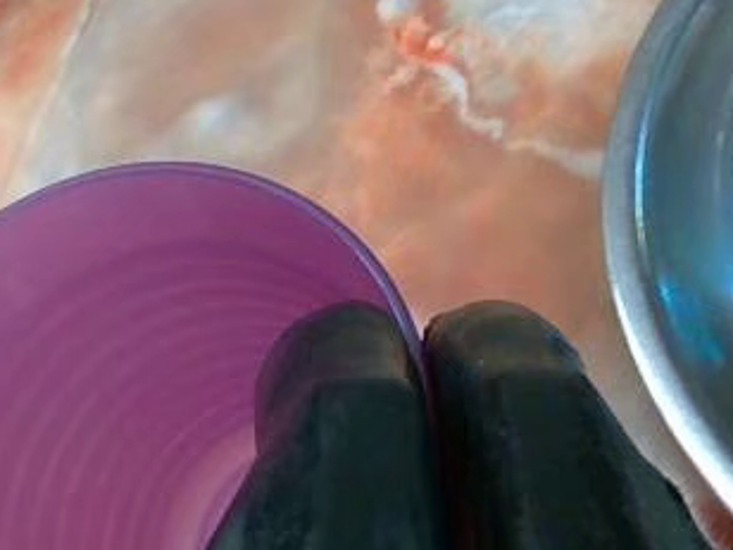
> How far does the camera sit from point <491, 465>?
A) 45 millimeters B) 70 millimeters
B
> Point <72, 310> and point <527, 63>: which is further from the camera?
A) point <72, 310> B) point <527, 63>
B
> How far is it from point <527, 63> over to point <496, 520>?
A) 775 millimeters B) 172 millimeters C) 365 millimeters
B
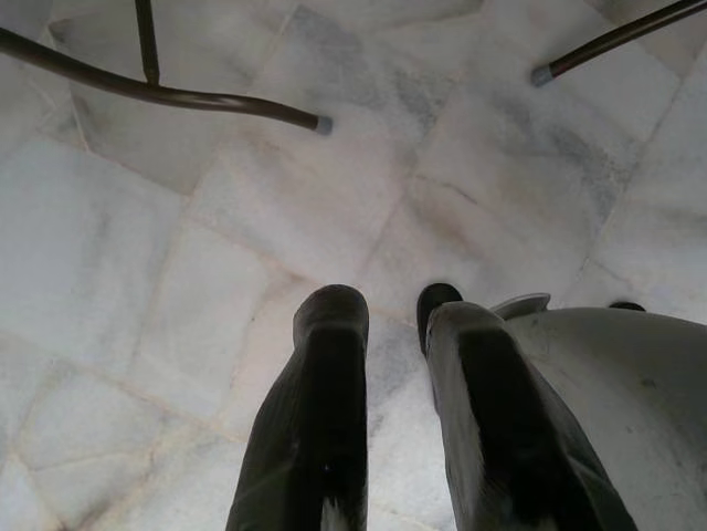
> How far does the camera sit from point <120, 447>?
A) 2707 millimeters B) 1322 millimeters C) 5545 millimeters D) 646 millimeters
D
> How far is it from point <120, 447> over to point <149, 303>?
A) 359 millimeters B) 211 millimeters C) 124 millimeters D) 73 millimeters
B
